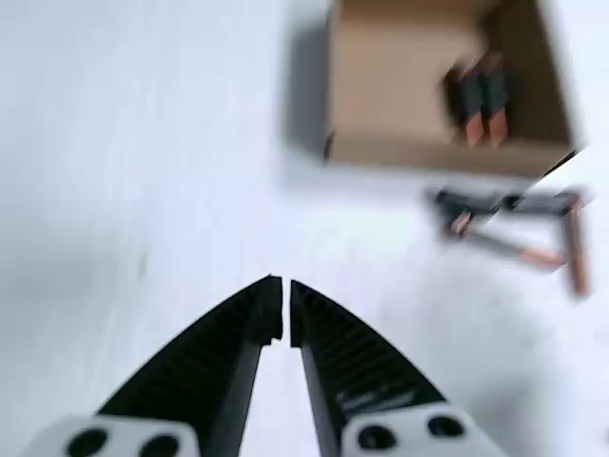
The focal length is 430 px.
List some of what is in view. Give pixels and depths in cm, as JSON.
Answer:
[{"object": "box", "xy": [400, 87], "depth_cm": 36.0}]

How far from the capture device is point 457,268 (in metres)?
0.288

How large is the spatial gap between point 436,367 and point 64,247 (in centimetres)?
25.0

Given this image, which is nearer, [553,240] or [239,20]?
[553,240]

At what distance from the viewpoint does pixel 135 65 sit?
35.9 centimetres

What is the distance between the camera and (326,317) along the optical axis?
11.4cm

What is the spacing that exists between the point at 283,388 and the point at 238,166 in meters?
0.159

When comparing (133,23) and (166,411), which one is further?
(133,23)

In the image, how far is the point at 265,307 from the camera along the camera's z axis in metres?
0.122

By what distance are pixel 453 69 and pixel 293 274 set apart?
8.86 inches

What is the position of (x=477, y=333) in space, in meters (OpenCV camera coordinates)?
(0.109, 0.066, 0.271)

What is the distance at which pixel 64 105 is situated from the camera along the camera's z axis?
337 millimetres

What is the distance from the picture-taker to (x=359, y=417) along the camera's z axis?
3.13 inches

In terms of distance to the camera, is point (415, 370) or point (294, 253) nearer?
point (415, 370)

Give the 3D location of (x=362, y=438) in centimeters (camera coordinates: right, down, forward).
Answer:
(1.0, 3.6, 7.4)

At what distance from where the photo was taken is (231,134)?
0.330m

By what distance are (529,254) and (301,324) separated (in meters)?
0.233

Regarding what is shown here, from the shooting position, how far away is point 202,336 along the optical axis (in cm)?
10.6
